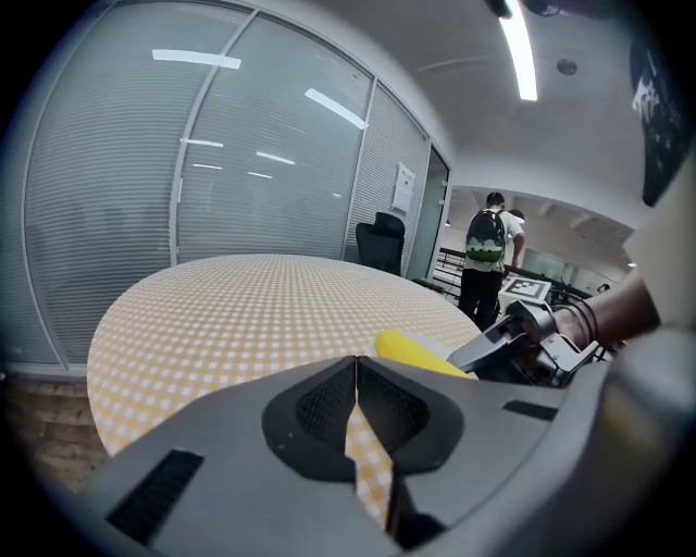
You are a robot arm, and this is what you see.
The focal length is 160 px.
Prompt: How far from the camera would you say the surface at column 442, row 234 is, in inches? Number only.
Response: 98.6

Prompt: Checking: how far is the surface at column 322, row 153 from my camera right now, in inches? Number only.
Response: 35.4

Prompt: please estimate depth for the surface at column 461, row 344
In inches, please. Number only.
Response: 11.5

Prompt: When you look at this picture and think about how far things are from the camera, which would you say is nearer, the surface at column 375, row 251 or the surface at column 250, row 197?
Response: surface at column 250, row 197

Prompt: i need the depth for the surface at column 287, row 207
In inches, please. Number only.
Response: 35.1

Prompt: i need the depth for the surface at column 328, row 252
In inches, please. Number only.
Response: 47.2

Prompt: Let me check the distance from the surface at column 328, row 252 to the surface at column 250, row 197. In inches, please. Number only.
Response: 25.0

Prompt: Tell me how far it is between the surface at column 442, row 234 and the surface at column 287, row 207. In inches, please. Number only.
Response: 99.3

